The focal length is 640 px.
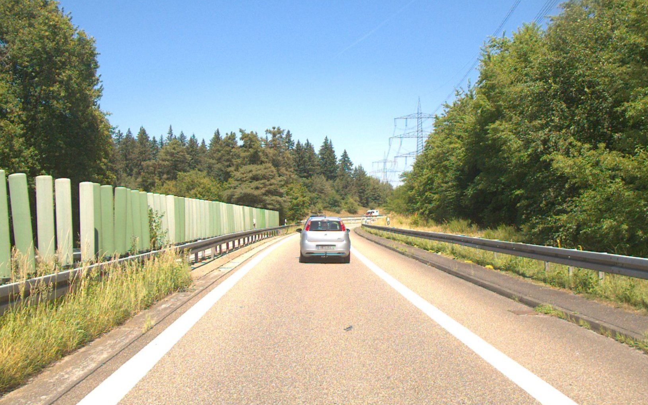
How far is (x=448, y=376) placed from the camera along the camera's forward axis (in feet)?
20.2

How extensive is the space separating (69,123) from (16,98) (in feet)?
9.46

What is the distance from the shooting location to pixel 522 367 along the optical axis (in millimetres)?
6634

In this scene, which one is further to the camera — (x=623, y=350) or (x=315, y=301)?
(x=315, y=301)

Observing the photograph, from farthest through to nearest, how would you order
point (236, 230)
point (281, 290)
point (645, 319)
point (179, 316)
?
point (236, 230), point (281, 290), point (179, 316), point (645, 319)

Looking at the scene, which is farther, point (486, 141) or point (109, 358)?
point (486, 141)

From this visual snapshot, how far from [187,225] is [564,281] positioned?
10230 millimetres

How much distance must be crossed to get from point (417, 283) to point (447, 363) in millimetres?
8297

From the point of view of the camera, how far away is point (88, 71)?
1336 inches

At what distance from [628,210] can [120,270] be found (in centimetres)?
1277

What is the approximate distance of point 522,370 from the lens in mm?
6449

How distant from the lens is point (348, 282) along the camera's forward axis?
14.8 meters

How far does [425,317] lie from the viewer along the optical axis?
9814 millimetres

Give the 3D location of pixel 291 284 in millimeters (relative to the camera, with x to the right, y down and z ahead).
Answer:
(-725, 1725, 14122)

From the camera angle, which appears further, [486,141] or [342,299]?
[486,141]

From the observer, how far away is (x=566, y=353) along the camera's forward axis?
7.31 m

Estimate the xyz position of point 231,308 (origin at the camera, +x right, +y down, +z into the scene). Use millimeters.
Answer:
(-1511, 1649, 10505)

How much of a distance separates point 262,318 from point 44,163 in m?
29.1

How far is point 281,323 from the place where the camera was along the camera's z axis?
9.01 metres

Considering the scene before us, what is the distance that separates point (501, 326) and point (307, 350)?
10.8 ft

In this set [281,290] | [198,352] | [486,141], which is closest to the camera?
[198,352]

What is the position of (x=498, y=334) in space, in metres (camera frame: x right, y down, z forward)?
(2.29, 1.65, 8.42)

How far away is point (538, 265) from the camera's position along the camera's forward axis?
619 inches
